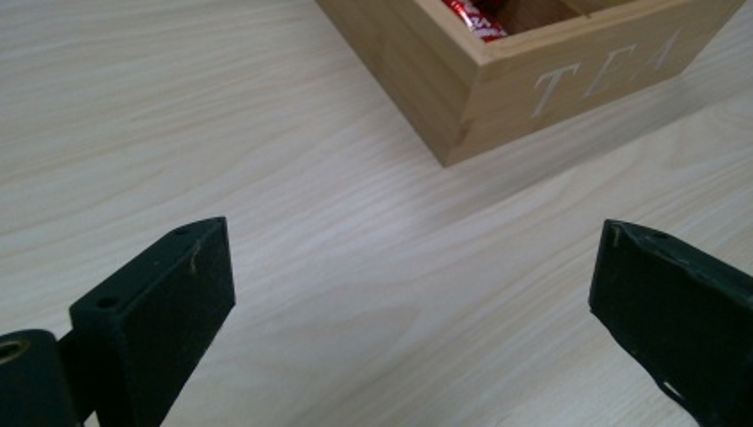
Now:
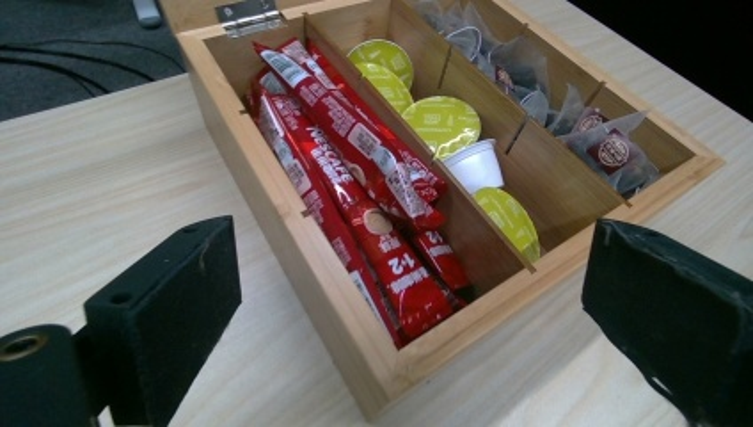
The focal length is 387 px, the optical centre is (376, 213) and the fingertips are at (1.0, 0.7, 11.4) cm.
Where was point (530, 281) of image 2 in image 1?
[585, 22]
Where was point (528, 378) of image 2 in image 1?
[575, 156]
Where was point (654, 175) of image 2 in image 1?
out of view
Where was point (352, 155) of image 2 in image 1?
out of view
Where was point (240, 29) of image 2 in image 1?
out of view
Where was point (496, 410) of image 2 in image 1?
[547, 172]
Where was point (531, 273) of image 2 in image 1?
[588, 18]
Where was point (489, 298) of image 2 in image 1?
[551, 27]
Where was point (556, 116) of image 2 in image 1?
out of view
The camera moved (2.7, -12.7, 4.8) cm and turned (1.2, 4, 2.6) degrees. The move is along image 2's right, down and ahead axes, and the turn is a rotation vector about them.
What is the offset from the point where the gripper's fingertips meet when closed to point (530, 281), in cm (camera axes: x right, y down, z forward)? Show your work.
Match in image 1: (585, 22)
Lens distortion: small
Corrected for the turn = (585, 22) rotated by (-1.2, -4, -2.6) degrees = (541, 30)
Disparity in y = 30 - 281 = -251 px
Pixels from centre = 30 - 213 = -183 px
Depth = (focal length * move down - pixels from centre * move ahead) / disparity = (387 * (-12.7) - (-183) * 4.8) / (-251) = (-4914.9 - (-878.4)) / (-251) = -4036.5 / (-251) = 16.1 cm
Right of the camera = (x - centre x) * depth / focal length = (530 - 376) * 16.1 / 387 = 6.4 cm
Down from the camera = (y - centre y) * depth / focal length = (281 - 213) * 16.1 / 387 = 2.8 cm
Offset = (right, down, depth) - fingertips = (6.4, 2.8, 16.1) - (1.0, 0.7, 11.4) = (5.4, 2.1, 4.7) cm
Would closing now pinch that exact spot? no
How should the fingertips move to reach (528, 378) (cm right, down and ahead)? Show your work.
Match in image 1: (575, 156)
Lens distortion: small
Corrected for the turn = (575, 156) rotated by (-1.2, -4, -2.6) degrees = (539, 158)
Disparity in y = 158 - 378 = -220 px
Pixels from centre = 158 - 213 = -55 px
Depth = (focal length * move down - pixels from centre * move ahead) / disparity = (387 * (-12.7) - (-55) * 4.8) / (-220) = (-4914.9 - (-264)) / (-220) = -4650.9 / (-220) = 21.1 cm
Right of the camera = (x - centre x) * depth / focal length = (528 - 376) * 21.1 / 387 = 8.3 cm
Down from the camera = (y - centre y) * depth / focal length = (378 - 213) * 21.1 / 387 = 9.0 cm
Offset = (right, down, depth) - fingertips = (8.3, 9.0, 21.1) - (1.0, 0.7, 11.4) = (7.3, 8.3, 9.7) cm
Would closing now pinch that exact spot? no
